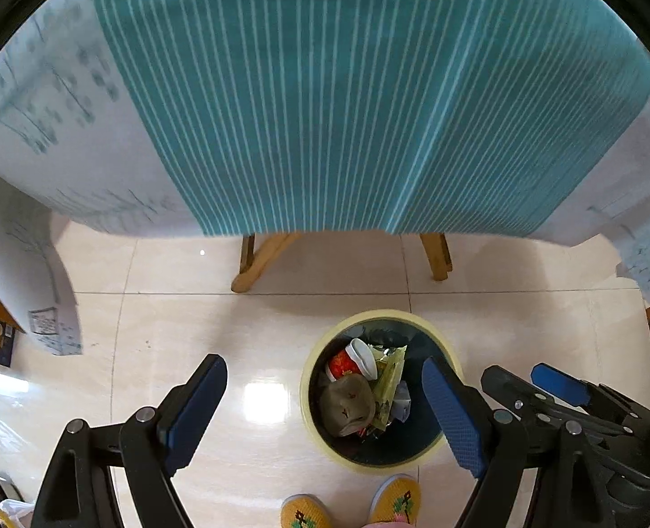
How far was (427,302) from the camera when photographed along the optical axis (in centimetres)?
55.2

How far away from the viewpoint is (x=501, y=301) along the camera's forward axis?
56.0 cm

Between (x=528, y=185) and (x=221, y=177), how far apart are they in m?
0.127

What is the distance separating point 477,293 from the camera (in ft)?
1.858

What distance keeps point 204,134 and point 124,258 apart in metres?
0.703

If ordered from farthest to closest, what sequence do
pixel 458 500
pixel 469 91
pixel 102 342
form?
1. pixel 102 342
2. pixel 458 500
3. pixel 469 91

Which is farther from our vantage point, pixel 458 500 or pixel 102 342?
pixel 102 342

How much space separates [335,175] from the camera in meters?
0.098

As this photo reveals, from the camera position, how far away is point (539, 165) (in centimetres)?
8.2

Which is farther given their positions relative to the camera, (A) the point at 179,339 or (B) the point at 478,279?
(B) the point at 478,279

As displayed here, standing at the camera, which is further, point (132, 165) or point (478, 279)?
point (478, 279)

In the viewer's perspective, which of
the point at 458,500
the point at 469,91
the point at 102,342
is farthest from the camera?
the point at 102,342

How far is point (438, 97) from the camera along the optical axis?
0.066m

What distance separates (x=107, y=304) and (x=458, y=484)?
89.2 cm

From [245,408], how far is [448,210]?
488 millimetres

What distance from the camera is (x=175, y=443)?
6.0 cm

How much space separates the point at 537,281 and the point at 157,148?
2.701 ft

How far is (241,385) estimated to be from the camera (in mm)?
469

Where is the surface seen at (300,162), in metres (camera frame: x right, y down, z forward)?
(-0.008, -0.035, 0.092)

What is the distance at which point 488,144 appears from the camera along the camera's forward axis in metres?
0.079

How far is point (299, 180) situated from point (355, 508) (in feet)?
1.843

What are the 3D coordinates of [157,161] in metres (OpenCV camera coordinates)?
(-0.060, -0.039, 0.082)

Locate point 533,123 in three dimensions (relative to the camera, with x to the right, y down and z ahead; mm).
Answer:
(71, -50, 66)
